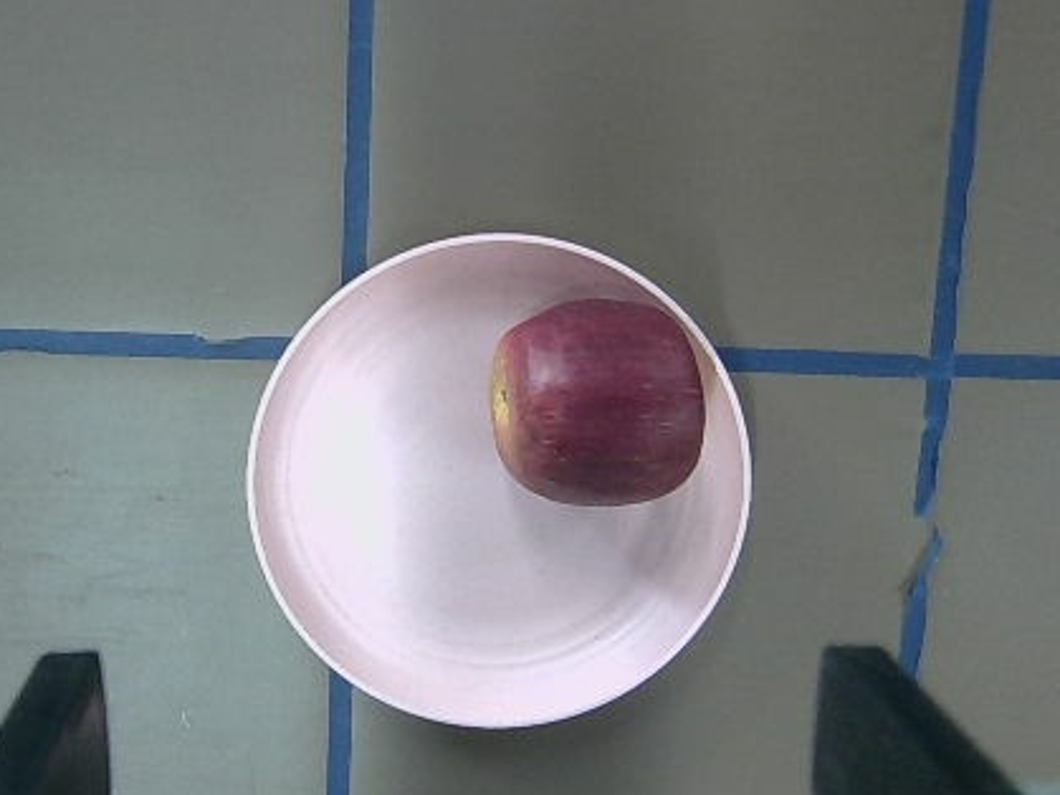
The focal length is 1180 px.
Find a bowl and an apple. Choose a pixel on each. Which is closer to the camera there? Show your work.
Bowl: at (484, 603), depth ≈ 49.3 cm
Apple: at (595, 381), depth ≈ 40.6 cm
Comparison: 40.6 < 49.3
Closer to the camera: apple
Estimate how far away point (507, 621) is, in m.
0.494
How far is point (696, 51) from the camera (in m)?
0.467
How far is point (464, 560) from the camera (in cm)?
49.2
